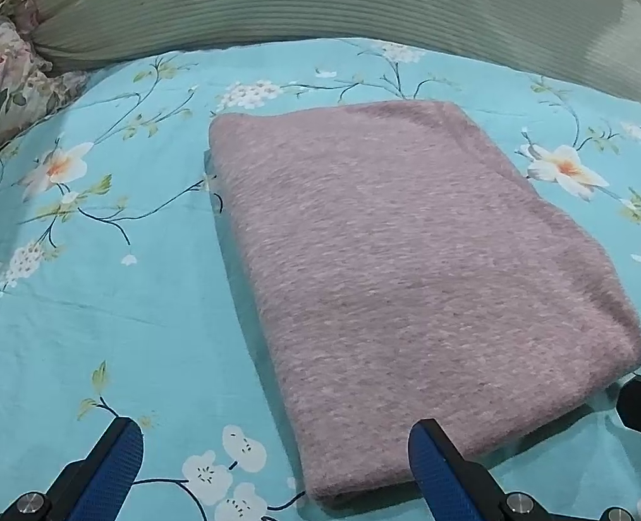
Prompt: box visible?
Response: no

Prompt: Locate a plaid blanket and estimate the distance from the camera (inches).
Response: No plaid blanket in view, so I can't say.

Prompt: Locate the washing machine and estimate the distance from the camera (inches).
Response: I don't see the washing machine anywhere in the frame.

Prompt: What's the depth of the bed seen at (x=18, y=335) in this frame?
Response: Depth: 8.2 inches.

